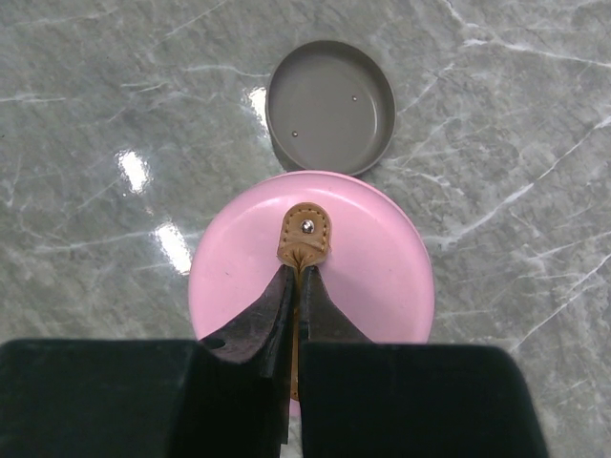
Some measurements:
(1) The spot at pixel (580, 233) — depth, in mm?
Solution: 340mm
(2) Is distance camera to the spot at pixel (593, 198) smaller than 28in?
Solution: yep
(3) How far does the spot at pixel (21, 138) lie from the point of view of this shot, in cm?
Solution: 32.3cm
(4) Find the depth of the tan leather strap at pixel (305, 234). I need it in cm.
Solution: 14.8cm
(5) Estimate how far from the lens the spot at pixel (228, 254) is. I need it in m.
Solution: 0.155m
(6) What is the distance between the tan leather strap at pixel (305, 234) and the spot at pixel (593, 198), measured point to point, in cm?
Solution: 32.6cm
